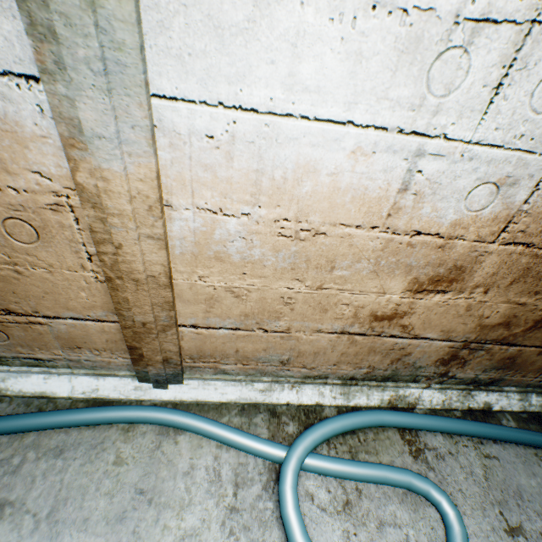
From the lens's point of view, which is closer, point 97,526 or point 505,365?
point 97,526

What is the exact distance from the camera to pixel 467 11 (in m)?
0.67

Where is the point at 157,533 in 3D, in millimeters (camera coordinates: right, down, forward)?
(-511, 1176, 1216)

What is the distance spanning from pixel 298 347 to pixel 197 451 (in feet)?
2.58

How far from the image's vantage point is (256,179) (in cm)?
91

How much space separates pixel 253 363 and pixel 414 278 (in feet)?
3.22

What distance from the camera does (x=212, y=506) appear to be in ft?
4.30

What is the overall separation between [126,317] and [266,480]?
111 cm

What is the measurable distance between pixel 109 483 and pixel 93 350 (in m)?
0.65

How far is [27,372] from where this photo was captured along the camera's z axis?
1.54 metres

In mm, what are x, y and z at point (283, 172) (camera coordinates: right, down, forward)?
(41, -328, 900)

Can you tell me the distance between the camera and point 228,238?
1.05 m

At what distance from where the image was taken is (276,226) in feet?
3.37

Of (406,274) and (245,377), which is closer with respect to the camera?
(406,274)

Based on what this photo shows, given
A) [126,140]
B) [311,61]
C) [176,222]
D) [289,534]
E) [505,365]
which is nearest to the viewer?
[311,61]

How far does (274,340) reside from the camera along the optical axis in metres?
1.46

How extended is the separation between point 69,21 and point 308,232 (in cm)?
85

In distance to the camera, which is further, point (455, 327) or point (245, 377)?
point (245, 377)

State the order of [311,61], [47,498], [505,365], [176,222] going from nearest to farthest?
[311,61] < [176,222] < [47,498] < [505,365]

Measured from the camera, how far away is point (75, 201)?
0.94 metres

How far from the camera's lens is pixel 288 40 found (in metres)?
0.69

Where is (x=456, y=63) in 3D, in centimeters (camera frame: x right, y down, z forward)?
(50, -56, 73)

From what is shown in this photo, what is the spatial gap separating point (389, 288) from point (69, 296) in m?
1.45
